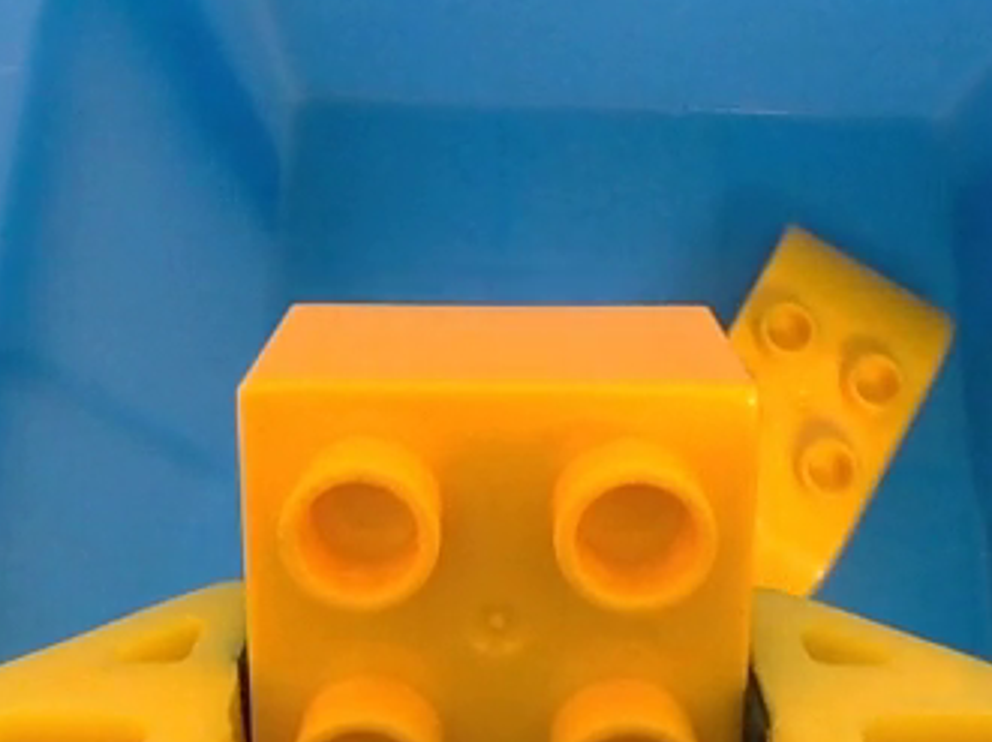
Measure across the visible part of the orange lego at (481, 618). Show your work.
True span: about 3.1 cm
Edge pixels: (248, 618), (747, 618)
Span in the image = 747 - 248 = 499 px
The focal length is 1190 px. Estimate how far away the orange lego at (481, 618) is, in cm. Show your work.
Distance from the camera = focal length * true span / span in the image = 1190 * 3.1 / 499 = 7.4 cm
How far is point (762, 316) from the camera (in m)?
0.19
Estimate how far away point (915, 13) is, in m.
0.18
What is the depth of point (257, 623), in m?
0.07
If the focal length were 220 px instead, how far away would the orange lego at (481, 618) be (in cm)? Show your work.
Distance from the camera = focal length * true span / span in the image = 220 * 3.1 / 499 = 1.4 cm
